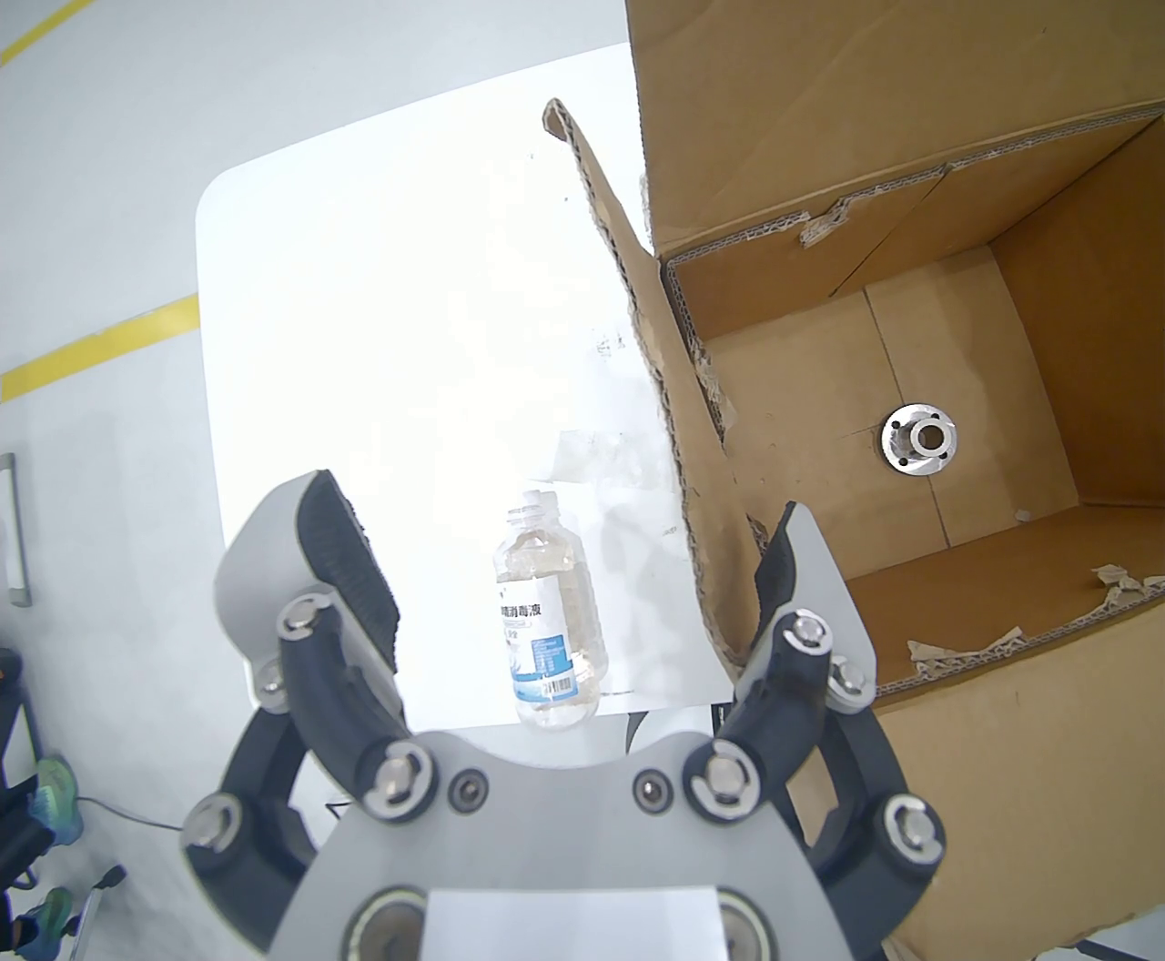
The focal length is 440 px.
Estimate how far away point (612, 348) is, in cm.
37.3
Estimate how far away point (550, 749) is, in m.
0.99
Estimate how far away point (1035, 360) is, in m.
0.32
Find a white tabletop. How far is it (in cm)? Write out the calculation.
Position in the image: (363, 319)
Endpoints: (397, 110), (494, 724)
Size in the image = √((494 - 397)² + (724 - 110)²) = 622 px
Actual size ≈ 58.5 cm
Distance = focal length × actual size / size in the image = 440 × 58.5 / 622 = 41.4 cm
